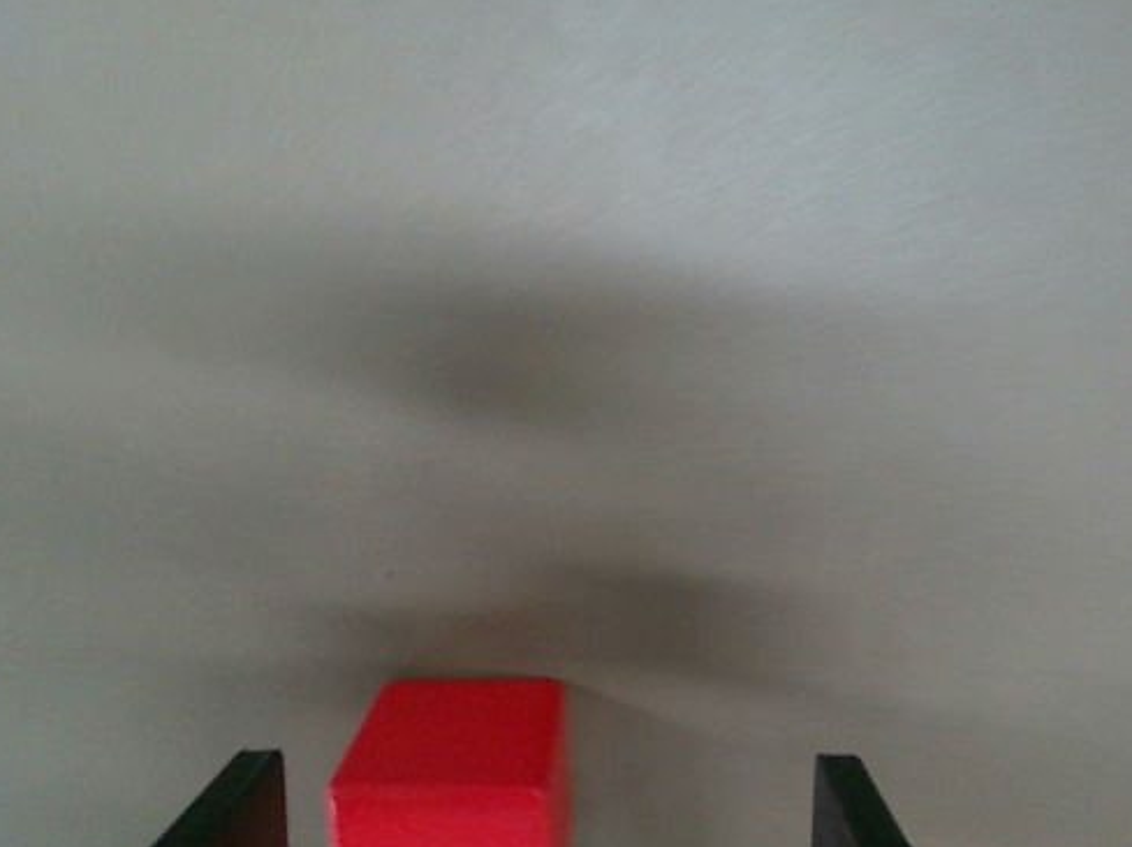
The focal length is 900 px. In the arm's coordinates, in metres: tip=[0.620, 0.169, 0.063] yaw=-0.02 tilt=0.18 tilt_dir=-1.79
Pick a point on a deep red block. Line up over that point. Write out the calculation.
Deep red block: pixel (450, 778)
Going straight down, the gripper lands at: (579, 601)
Gap right in the picture ~ -0.027 m
Gap up in the picture ~ -0.024 m
Picture right, in the arm's axes = (cos(yaw), sin(yaw)) = (cos(-0.02), sin(-0.02)) = (1.000, -0.020)
Picture up, in the arm's axes = (-sin(yaw), cos(yaw)) = (0.020, 1.000)
Move = gap right * picture right + gap up * picture up = -0.027 * (1.000, -0.020) + (-0.024) * (0.020, 1.000) = (-0.027, -0.023) m
New position = tip + move = (0.620, 0.169) + (-0.027, -0.023) = (0.593, 0.146) m
Length of the move = sqrt((-0.027)**2 + (-0.023)**2) = 0.035 m
Lined up to begin with (within 0.02 m)? 0.035 >= 0.02, so no
